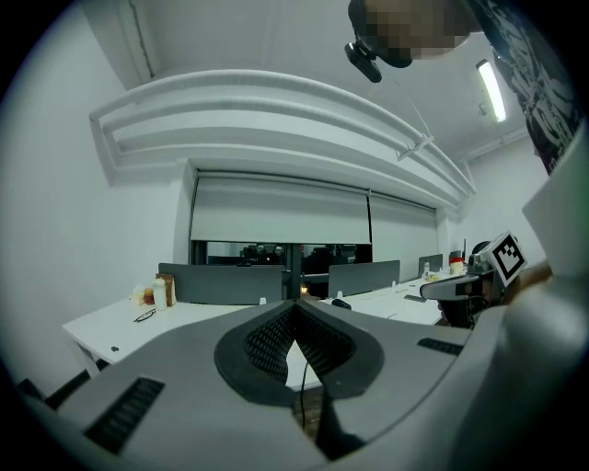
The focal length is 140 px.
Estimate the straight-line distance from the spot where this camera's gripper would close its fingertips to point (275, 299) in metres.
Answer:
0.82

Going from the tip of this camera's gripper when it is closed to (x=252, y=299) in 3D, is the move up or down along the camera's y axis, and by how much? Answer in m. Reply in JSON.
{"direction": "down", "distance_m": 0.354}

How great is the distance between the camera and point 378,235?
4.668 feet

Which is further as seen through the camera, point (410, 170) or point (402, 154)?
point (410, 170)

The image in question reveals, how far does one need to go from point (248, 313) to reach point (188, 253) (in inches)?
48.60

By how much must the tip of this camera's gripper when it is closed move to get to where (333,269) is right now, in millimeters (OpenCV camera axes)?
(278, 201, 832)

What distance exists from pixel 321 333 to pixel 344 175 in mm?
1333

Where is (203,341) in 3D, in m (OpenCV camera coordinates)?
(-0.040, 0.048, 0.046)

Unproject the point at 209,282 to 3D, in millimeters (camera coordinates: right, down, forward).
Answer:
(-508, 298, 744)

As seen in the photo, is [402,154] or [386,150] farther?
[386,150]

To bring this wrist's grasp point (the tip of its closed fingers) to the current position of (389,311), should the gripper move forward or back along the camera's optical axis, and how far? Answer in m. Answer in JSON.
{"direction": "forward", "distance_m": 0.538}

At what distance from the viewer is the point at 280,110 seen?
2.405 ft

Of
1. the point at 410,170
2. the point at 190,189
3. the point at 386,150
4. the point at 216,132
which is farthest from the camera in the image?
the point at 410,170

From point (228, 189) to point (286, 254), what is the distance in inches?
30.30

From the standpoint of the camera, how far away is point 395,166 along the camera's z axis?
1.21 meters

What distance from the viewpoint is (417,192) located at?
1.45 m

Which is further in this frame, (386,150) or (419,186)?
(419,186)

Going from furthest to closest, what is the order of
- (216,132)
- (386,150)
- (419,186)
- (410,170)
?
(419,186) > (410,170) > (386,150) > (216,132)

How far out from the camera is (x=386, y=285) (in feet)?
3.48

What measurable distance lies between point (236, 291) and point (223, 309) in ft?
0.44

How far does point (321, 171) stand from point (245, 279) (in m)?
1.04

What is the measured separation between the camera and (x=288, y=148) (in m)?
1.06

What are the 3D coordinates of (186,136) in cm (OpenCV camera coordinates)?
(-86.2, -78.9, 81.6)

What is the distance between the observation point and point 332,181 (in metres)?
1.30

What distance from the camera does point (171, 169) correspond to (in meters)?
0.81

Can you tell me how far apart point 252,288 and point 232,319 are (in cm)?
80.9

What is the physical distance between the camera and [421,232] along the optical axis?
5.438 ft
